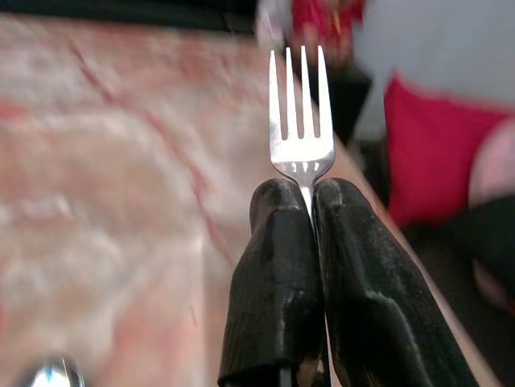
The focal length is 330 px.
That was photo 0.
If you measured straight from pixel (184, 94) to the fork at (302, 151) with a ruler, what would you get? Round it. About 0.38 metres apart.
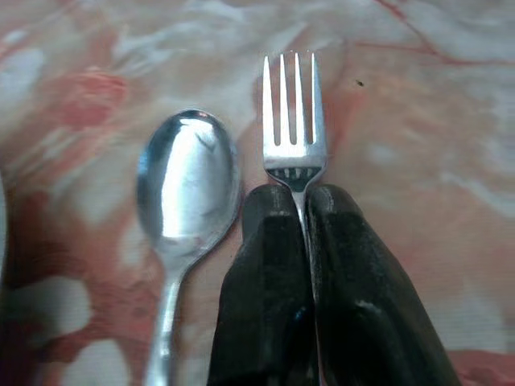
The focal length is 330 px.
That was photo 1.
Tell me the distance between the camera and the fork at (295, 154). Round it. Maybe 0.11 metres.
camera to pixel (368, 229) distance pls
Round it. It's 0.07 metres away.
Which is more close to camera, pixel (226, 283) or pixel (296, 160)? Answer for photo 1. Should be pixel (226, 283).
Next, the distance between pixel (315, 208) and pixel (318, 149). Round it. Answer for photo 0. Straight line: 0.04 metres.
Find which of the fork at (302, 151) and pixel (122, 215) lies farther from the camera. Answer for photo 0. Pixel (122, 215), it's more distant.
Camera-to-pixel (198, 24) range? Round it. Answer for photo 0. The depth is 0.89 metres.
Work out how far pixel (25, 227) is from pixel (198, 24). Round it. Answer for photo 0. It's about 0.81 metres.
